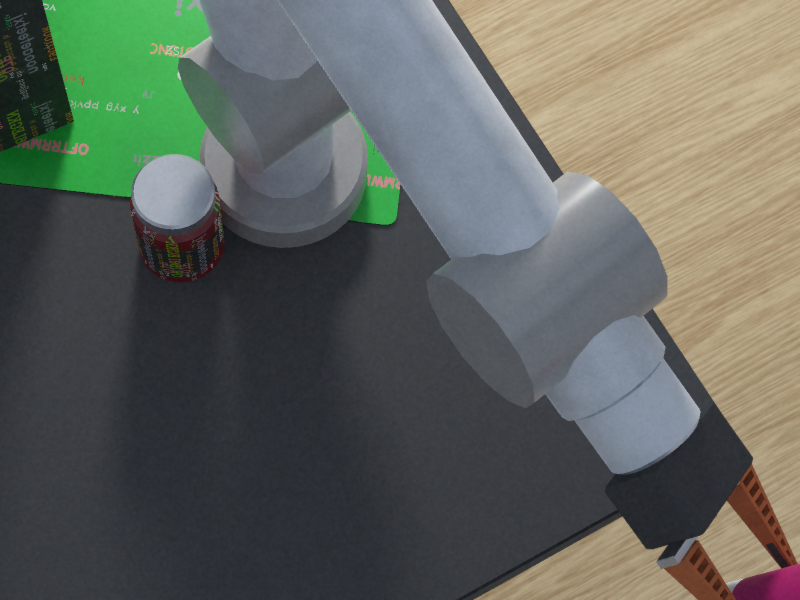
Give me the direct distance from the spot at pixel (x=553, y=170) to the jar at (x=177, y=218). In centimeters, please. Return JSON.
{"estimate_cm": 31}
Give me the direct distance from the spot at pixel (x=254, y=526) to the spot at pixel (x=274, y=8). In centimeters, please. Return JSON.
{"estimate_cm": 38}
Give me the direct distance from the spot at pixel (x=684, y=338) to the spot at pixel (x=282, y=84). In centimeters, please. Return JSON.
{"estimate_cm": 111}
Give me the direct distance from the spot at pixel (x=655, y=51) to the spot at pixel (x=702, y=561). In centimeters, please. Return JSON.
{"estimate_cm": 138}
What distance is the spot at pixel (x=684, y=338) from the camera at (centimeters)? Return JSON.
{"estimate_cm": 224}
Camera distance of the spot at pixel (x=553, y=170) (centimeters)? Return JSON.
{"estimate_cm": 144}
